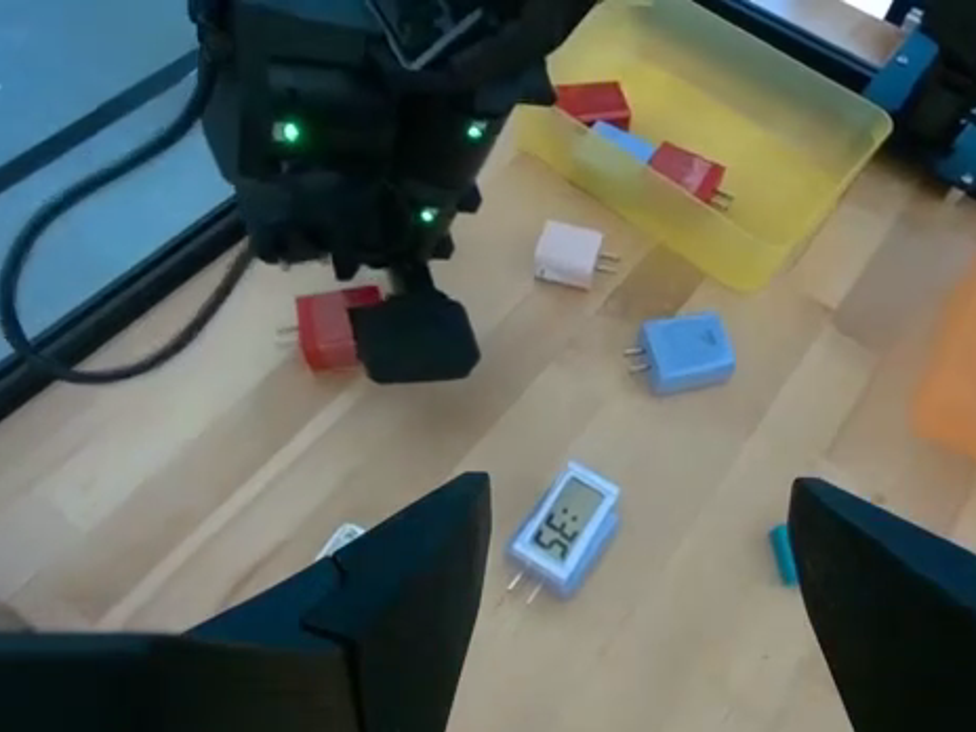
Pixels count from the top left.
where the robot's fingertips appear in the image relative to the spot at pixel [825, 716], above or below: above
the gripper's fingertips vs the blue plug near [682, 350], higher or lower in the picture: lower
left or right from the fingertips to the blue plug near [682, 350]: right
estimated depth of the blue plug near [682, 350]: 45.6 centimetres
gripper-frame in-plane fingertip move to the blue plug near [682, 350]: right by 6.1 centimetres / down by 7.8 centimetres
